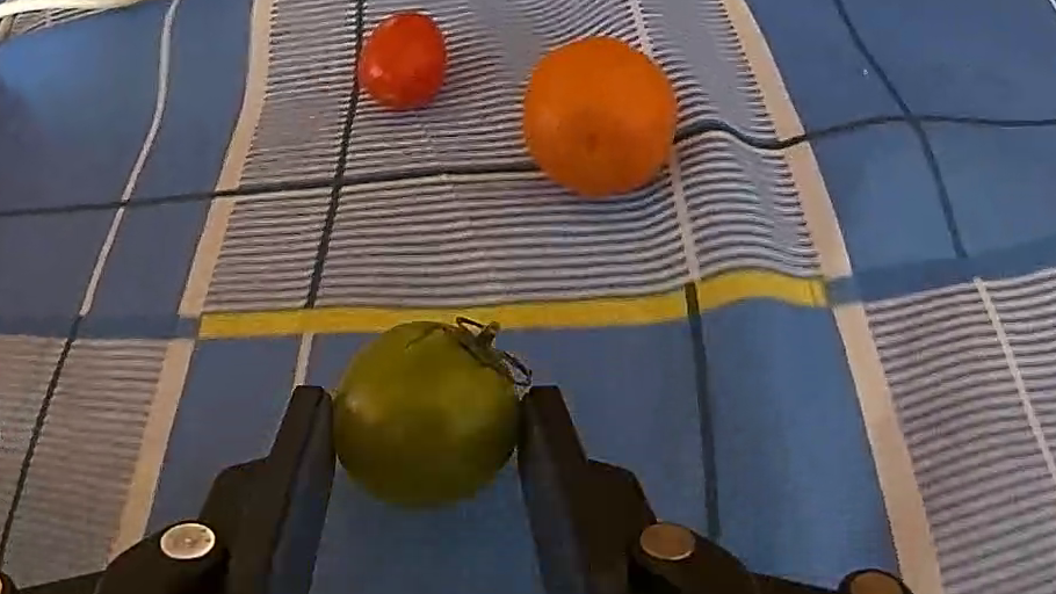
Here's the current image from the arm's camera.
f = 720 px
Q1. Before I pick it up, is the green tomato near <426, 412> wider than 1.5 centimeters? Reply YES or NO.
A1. YES

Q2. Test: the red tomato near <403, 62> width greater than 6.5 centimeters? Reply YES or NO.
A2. NO

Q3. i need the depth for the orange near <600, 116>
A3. approx. 16.1 centimeters

